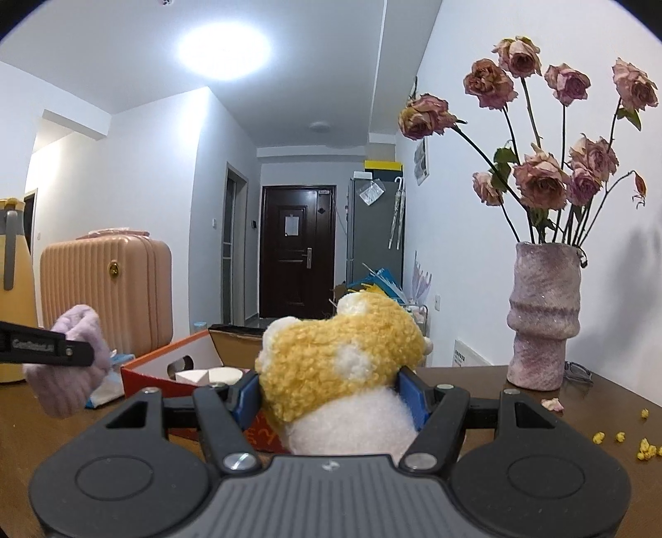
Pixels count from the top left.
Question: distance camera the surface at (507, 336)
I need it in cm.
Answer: The z-distance from the camera to the surface at (507, 336) is 93cm.

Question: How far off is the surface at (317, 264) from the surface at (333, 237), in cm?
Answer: The direct distance between the surface at (333, 237) and the surface at (317, 264) works out to 49cm.

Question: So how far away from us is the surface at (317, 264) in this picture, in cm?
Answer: The distance between the lens and the surface at (317, 264) is 480cm.

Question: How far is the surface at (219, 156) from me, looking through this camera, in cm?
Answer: Relative to the camera, the surface at (219, 156) sits at a depth of 302cm.

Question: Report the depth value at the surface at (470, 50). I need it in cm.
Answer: As far as I can tell, the surface at (470, 50) is 96cm from the camera.

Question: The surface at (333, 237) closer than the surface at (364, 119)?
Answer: no

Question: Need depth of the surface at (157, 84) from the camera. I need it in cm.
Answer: From the lens, the surface at (157, 84) is about 214cm away.

